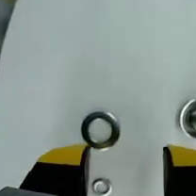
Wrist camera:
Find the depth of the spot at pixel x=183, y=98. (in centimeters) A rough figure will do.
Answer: 18 centimeters
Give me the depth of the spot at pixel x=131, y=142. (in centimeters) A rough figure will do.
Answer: 18 centimeters
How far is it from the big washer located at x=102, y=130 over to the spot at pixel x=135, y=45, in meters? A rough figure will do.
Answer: 0.09 meters
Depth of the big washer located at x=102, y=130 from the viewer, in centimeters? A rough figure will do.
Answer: 18 centimeters
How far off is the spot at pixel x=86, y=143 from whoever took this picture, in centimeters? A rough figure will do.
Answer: 19 centimeters
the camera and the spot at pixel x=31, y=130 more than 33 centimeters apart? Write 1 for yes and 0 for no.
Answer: 0
